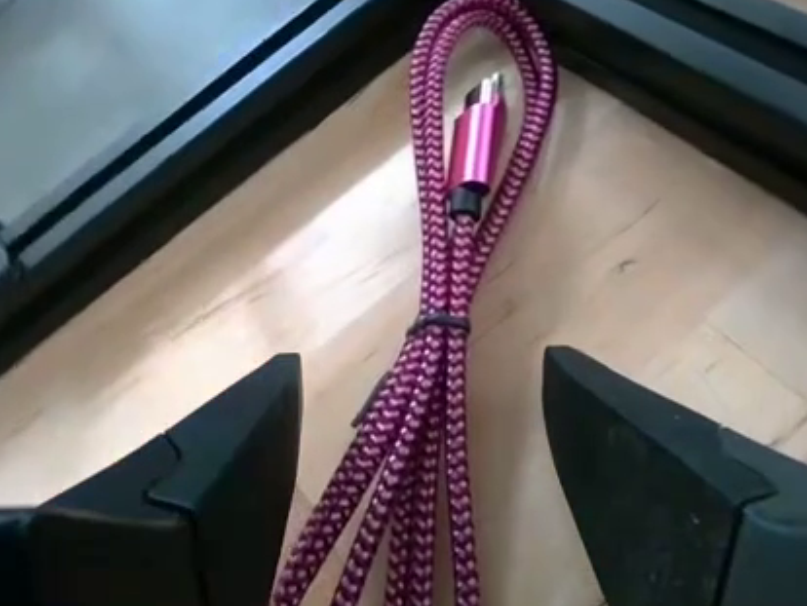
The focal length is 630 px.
Q1. Is the black frame rail @ 318,61 still farther away than 20 cm along the line the tool tip is pointing?
A1. no

Q2. Sideways adjustment for the black frame rail @ 318,61? I need it in cm.
A2. 2.4 cm to the left

Q3. How far vertically does the black frame rail @ 318,61 sit from the gripper's forward line, in the gripper's own frame? I need it in cm.
A3. 4.8 cm up

